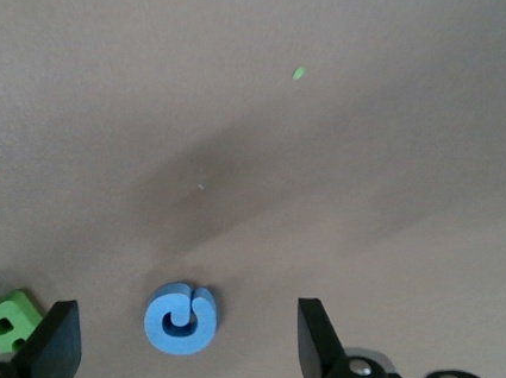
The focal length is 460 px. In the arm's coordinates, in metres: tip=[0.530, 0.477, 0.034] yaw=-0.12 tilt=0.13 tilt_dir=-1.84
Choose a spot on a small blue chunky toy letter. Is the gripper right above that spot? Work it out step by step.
Small blue chunky toy letter: at (182, 316)
Where the gripper would land: (194, 264)
Gap right in the image ≈ -0.005 m
Gap up in the image ≈ -0.020 m
Image right, in the arm's axes = (cos(yaw), sin(yaw)) = (cos(-0.12), sin(-0.12)) = (0.993, -0.120)
Image up, in the arm's axes = (-sin(yaw), cos(yaw)) = (0.120, 0.993)
Move = gap right × image right + gap up × image up = -0.005 × (0.993, -0.120) + (-0.020) × (0.120, 0.993) = (-0.007, -0.019) m
Target = tip + move = (0.530, 0.477) + (-0.007, -0.019) = (0.523, 0.458) m
Length of the move = √((-0.007)² + (-0.019)²) = 0.02025 m
Lined up (within 0.02 m)? 0.02025 ≥ 0.02, so no
